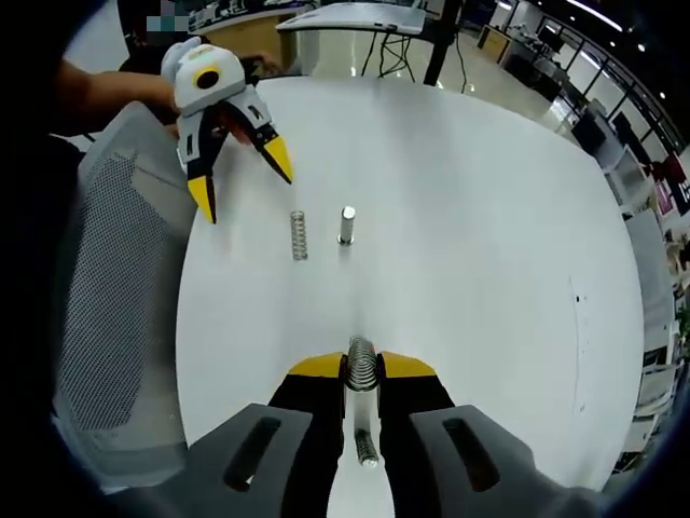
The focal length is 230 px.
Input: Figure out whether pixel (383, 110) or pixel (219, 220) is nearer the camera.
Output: pixel (219, 220)
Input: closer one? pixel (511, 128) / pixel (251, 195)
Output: pixel (251, 195)
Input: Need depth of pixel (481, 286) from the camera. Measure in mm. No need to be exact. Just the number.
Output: 235
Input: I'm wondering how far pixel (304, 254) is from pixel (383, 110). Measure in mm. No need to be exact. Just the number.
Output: 292
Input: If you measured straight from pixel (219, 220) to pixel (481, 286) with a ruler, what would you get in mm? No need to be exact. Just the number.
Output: 324
